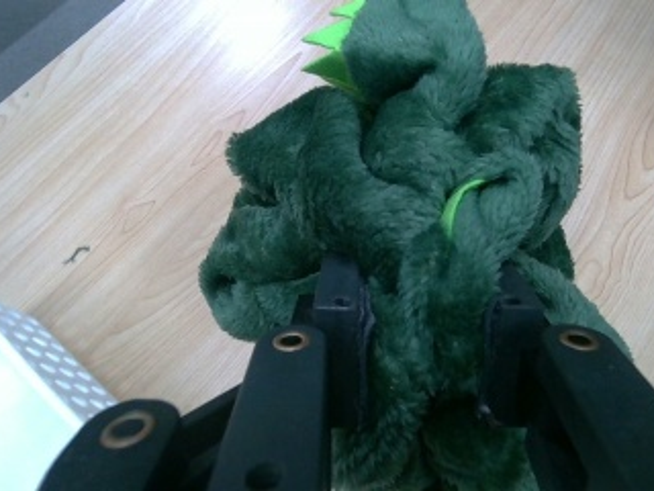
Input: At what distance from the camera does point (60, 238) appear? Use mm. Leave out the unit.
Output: 336
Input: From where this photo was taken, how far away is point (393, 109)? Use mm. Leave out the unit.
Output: 83
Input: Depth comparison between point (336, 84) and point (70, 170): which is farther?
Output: point (70, 170)
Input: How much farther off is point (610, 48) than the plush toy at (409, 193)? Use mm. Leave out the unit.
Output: 252
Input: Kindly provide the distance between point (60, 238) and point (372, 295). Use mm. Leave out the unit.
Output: 323
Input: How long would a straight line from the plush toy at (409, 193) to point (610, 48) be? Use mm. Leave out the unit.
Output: 359
